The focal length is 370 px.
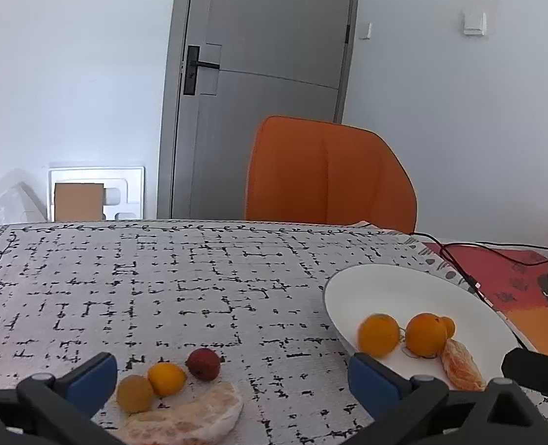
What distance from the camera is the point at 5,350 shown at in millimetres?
212

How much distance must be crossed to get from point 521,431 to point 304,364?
0.763 ft

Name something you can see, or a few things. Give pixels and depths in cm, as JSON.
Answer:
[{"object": "white plate", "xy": [385, 285], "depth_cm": 37.8}, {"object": "red fruit", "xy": [204, 362], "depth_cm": 23.7}, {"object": "orange chair", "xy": [329, 173], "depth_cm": 88.4}]

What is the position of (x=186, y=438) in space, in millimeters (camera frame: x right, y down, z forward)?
(-47, 119, 172)

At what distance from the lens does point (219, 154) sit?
169.3 centimetres

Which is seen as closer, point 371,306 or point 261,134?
point 371,306

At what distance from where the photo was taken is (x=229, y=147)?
5.569 ft

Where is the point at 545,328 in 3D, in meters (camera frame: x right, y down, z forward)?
(0.403, 0.135, 0.407)

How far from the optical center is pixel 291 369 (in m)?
0.270

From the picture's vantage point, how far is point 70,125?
1.434 metres

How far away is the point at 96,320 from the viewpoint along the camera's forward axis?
0.273 meters

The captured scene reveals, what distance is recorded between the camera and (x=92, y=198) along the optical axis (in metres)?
1.518

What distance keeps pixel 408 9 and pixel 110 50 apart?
1.278 meters

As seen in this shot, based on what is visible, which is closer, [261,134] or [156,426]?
[156,426]

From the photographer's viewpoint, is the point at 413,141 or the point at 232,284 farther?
the point at 413,141

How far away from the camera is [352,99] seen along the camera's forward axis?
1.718m

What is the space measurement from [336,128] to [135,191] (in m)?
1.069

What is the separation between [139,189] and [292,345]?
4.886ft
